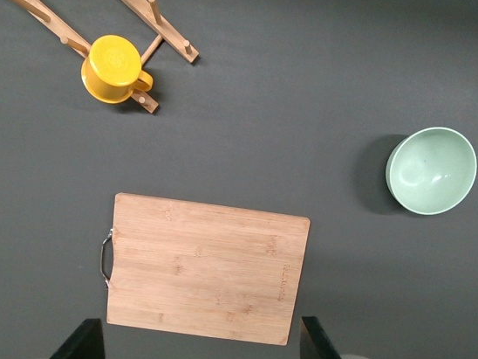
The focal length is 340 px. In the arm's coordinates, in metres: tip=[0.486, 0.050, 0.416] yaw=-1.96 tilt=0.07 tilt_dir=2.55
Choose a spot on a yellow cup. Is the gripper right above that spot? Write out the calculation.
Yellow cup: pixel (112, 67)
Going straight down, the gripper lands at: (221, 209)
Offset right in the image ≈ -0.137 m
Offset up in the image ≈ 0.205 m
Image right, in the arm's axes = (cos(yaw), sin(yaw)) = (cos(-1.96), sin(-1.96)) = (-0.379, -0.925)
Image up, in the arm's axes = (-sin(yaw), cos(yaw)) = (0.925, -0.379)
Move = offset right × image right + offset up × image up = -0.137 × (-0.379, -0.925) + 0.205 × (0.925, -0.379) = (0.242, 0.049) m
Goal = tip + move = (0.486, 0.050) + (0.242, 0.049) = (0.728, 0.099) m
Length of the move = √(0.242² + 0.049²) = 0.247 m
Lined up (within 0.02 m)? 0.247 ≥ 0.02, so no
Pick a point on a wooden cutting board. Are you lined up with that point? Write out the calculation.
Wooden cutting board: pixel (202, 269)
Going straight down, the gripper lands at: (221, 209)
Offset right in the image ≈ -0.035 m
Offset up in the image ≈ -0.104 m
Image right, in the arm's axes = (cos(yaw), sin(yaw)) = (cos(-1.96), sin(-1.96)) = (-0.379, -0.925)
Image up, in the arm's axes = (-sin(yaw), cos(yaw)) = (0.925, -0.379)
Move = offset right × image right + offset up × image up = -0.035 × (-0.379, -0.925) + (-0.104) × (0.925, -0.379) = (-0.083, 0.072) m
Goal = tip + move = (0.486, 0.050) + (-0.083, 0.072) = (0.403, 0.122) m
Length of the move = √((-0.083)² + 0.072²) = 0.110 m
Lined up (within 0.02 m)? 0.110 ≥ 0.02, so no
